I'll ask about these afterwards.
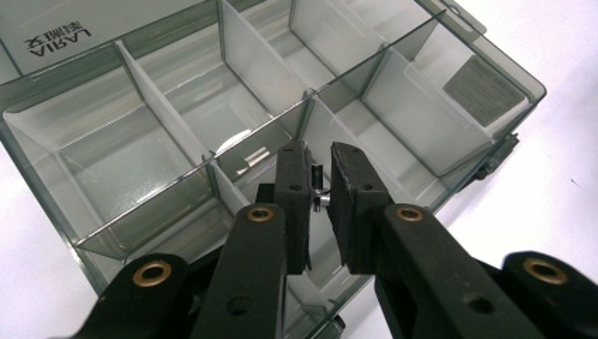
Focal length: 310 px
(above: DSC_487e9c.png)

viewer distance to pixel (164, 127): 15.1 cm
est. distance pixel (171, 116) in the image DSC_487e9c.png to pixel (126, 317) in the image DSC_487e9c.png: 8.4 cm
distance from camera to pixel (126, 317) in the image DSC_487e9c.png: 4.9 cm
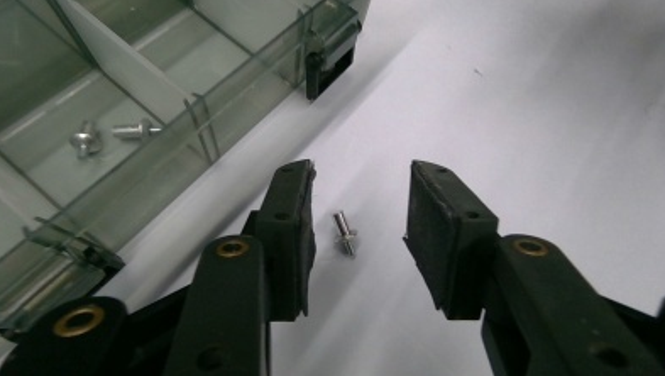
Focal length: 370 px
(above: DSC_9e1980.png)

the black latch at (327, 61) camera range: 13.5 cm
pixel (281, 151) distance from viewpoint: 14.7 cm
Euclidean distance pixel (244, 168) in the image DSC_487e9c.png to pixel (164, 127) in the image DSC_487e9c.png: 4.6 cm
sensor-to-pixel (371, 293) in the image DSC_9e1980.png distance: 13.1 cm
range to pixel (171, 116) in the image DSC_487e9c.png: 11.7 cm
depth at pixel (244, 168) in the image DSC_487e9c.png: 14.7 cm
